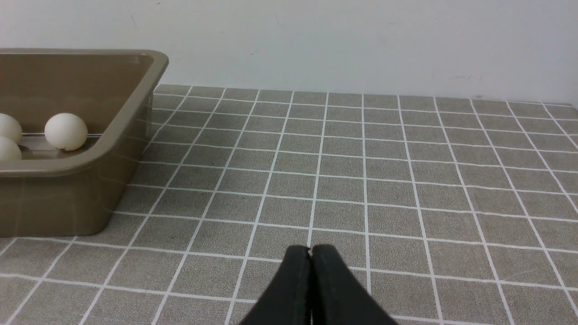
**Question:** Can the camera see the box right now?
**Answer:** yes

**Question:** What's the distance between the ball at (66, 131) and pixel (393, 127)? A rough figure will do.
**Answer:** Straight-line distance, the ball at (66, 131) to pixel (393, 127): 36 centimeters.

